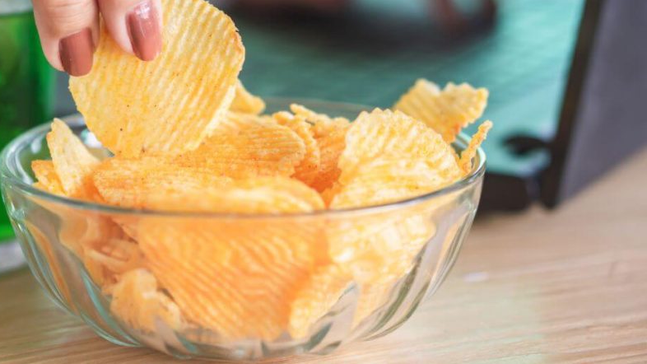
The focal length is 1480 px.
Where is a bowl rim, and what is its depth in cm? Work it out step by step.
Location: (121, 211)
Endpoints: (0, 174), (481, 177)
Apparent size = √((481 - 0)² + (177 - 174)²) = 481 px
Real size ≈ 13.4 cm
Depth = focal length × real size / apparent size = 1480 × 13.4 / 481 = 41.2 cm
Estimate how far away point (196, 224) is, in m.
0.37
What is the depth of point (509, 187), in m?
0.53
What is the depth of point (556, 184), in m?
0.54
